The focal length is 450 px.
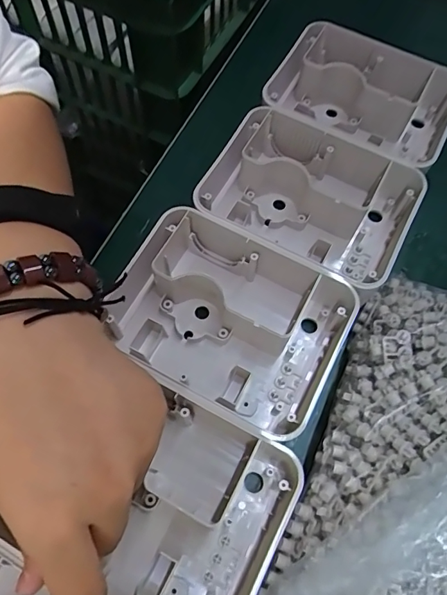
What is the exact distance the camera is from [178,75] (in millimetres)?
366

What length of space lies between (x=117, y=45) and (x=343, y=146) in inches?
8.49

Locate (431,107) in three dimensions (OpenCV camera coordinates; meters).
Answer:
(0.161, -0.147, 0.345)

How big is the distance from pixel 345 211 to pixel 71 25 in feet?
0.947

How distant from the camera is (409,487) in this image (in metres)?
0.193

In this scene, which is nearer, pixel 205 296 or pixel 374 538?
pixel 374 538

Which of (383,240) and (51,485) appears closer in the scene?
(51,485)

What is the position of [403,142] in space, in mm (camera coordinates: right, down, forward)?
(137, -119, 341)

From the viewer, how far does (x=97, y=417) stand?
0.171 meters

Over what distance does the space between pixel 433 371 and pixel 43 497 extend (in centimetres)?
18.5

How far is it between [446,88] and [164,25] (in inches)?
8.35

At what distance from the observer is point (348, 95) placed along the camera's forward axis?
1.099 feet

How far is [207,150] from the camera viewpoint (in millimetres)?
399

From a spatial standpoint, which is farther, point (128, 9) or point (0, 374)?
point (128, 9)

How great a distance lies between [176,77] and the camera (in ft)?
1.208

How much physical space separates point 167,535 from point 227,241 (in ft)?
0.552

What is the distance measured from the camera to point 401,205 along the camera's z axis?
0.987 ft

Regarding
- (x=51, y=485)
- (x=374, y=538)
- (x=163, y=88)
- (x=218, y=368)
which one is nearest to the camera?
(x=51, y=485)

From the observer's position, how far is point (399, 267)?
0.308 m

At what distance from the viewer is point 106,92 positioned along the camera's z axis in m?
0.429

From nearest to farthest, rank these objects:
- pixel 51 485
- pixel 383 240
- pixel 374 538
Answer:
pixel 51 485
pixel 374 538
pixel 383 240

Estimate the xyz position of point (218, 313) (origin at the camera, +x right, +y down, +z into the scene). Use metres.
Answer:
(-0.003, 0.010, 0.282)

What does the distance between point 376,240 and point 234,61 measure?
196mm
